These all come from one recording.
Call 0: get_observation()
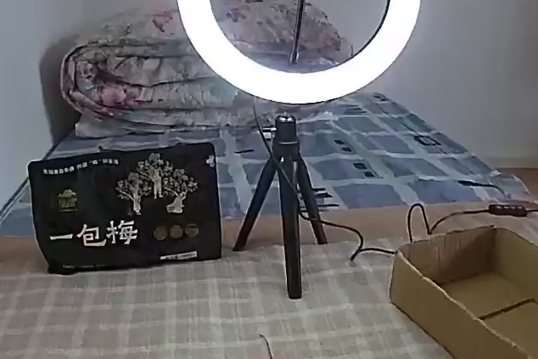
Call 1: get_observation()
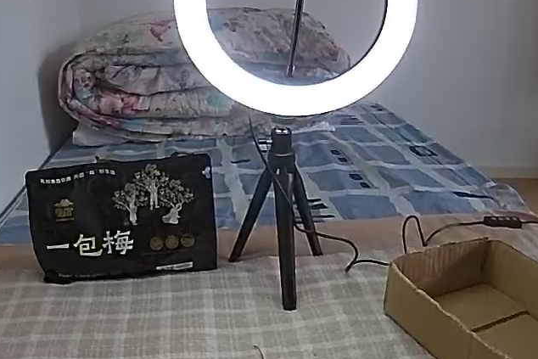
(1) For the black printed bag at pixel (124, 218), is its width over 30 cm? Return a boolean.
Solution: false
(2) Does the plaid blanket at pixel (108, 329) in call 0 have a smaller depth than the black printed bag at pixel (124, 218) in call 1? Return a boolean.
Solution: true
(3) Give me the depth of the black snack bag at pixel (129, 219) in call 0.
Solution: 63.2 cm
